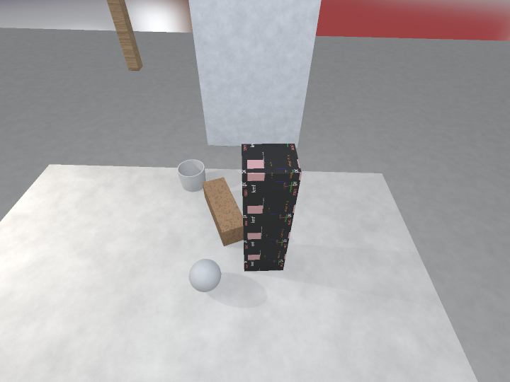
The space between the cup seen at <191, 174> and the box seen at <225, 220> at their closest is 22 mm.
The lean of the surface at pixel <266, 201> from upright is 0°.
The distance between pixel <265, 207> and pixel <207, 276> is 150 mm.
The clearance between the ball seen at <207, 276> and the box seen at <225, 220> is 47 mm.
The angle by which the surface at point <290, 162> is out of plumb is 90°.
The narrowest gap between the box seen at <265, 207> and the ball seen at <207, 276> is 39 mm.
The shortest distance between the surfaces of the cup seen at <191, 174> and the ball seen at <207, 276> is 185 mm.
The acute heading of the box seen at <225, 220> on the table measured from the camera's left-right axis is 68°.
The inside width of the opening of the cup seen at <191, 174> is 53 mm.
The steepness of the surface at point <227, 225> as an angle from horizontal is 0°.
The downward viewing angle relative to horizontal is 46°.
